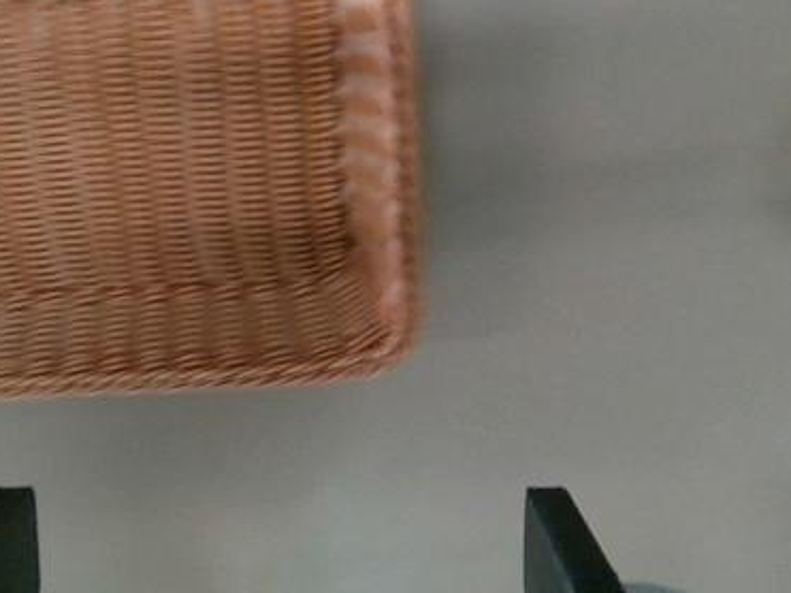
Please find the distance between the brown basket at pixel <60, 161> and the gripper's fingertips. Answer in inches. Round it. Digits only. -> 13
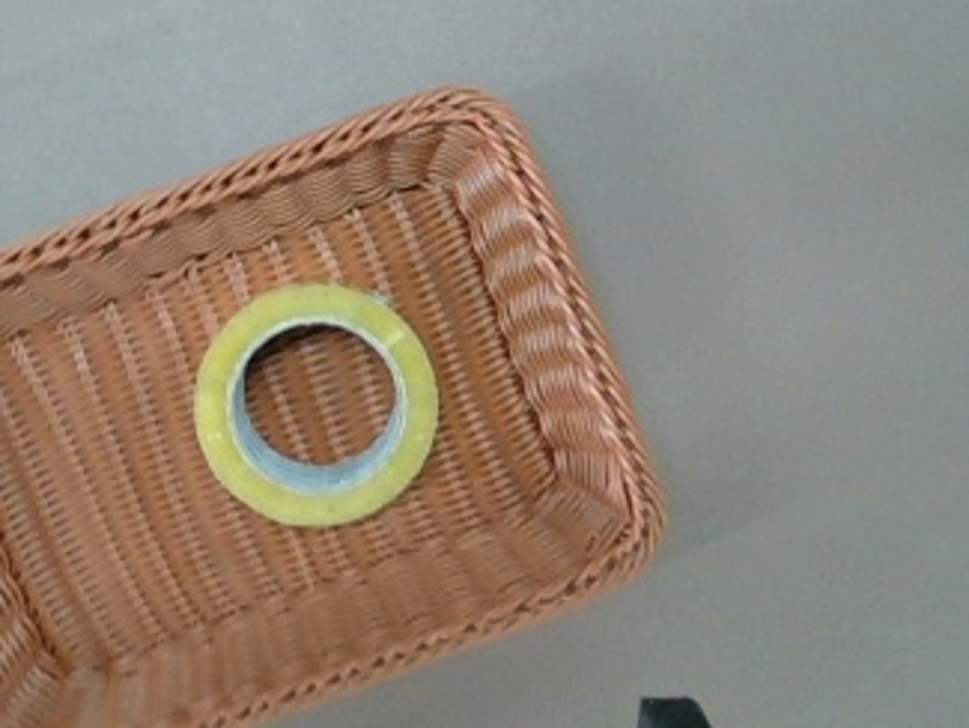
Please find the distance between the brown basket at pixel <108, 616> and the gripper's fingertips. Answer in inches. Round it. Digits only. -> 17
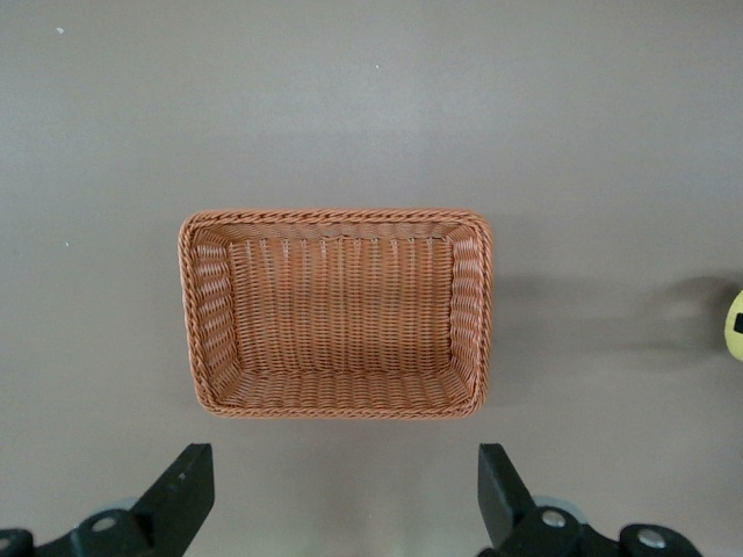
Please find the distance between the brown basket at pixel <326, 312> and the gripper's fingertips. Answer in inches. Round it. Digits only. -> 16
